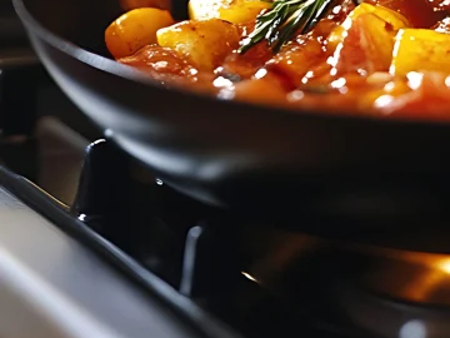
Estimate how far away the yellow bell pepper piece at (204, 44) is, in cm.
72.2
